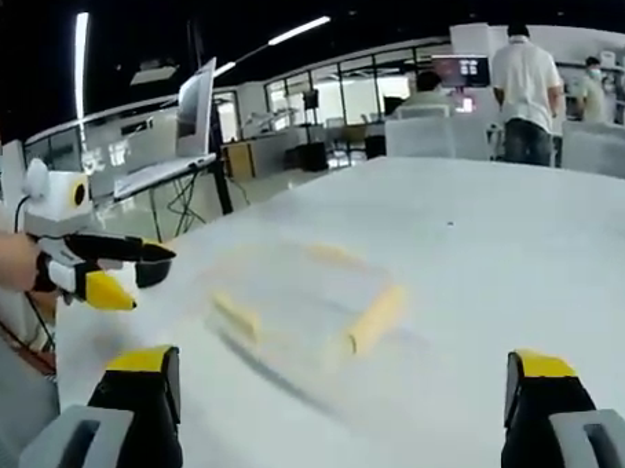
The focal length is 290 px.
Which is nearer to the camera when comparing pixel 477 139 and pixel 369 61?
pixel 477 139

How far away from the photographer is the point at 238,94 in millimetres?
5301

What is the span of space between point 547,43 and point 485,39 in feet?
3.905

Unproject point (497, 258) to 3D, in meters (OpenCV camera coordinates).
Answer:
(0.238, 0.033, 0.323)

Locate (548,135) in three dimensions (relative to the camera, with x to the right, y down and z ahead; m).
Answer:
(1.842, -0.772, 1.643)

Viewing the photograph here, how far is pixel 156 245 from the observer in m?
0.321

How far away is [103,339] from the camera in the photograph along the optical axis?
290mm

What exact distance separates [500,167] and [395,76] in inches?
200.35

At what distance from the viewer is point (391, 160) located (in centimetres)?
105.5

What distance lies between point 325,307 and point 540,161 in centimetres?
237.9

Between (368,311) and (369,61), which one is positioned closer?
(368,311)

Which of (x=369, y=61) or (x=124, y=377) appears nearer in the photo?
(x=124, y=377)

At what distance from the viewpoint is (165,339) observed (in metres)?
0.286

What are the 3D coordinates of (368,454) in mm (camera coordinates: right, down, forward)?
(33, 144, 147)

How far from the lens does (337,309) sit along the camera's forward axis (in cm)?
30.0

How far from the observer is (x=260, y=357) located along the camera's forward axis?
0.250 meters

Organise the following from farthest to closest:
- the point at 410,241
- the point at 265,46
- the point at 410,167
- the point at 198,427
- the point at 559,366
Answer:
the point at 265,46 > the point at 410,167 > the point at 410,241 > the point at 198,427 > the point at 559,366

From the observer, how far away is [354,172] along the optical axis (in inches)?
36.50

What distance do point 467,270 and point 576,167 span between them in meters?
1.706

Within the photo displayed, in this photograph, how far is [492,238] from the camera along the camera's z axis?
37.3 cm

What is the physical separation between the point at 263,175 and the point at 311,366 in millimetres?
5020

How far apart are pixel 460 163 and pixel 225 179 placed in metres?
0.757

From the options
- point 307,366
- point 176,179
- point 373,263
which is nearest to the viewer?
point 307,366
